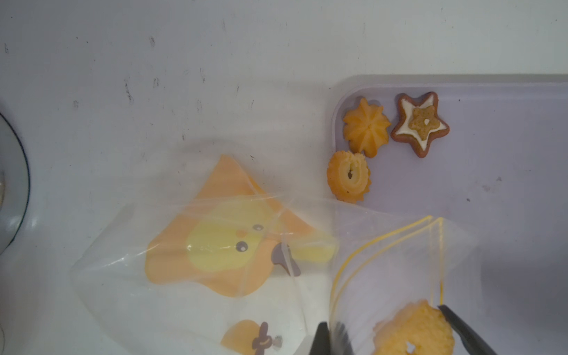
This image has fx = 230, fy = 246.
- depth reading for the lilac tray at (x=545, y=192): 19.2 centimetres.
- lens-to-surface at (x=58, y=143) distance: 22.8 centimetres.
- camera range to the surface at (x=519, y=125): 20.0 centimetres.
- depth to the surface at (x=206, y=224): 20.2 centimetres.
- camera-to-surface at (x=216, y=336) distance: 20.1 centimetres.
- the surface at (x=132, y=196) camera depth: 22.0 centimetres.
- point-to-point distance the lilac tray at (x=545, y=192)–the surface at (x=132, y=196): 38.2 centimetres.
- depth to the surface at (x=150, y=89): 22.8 centimetres.
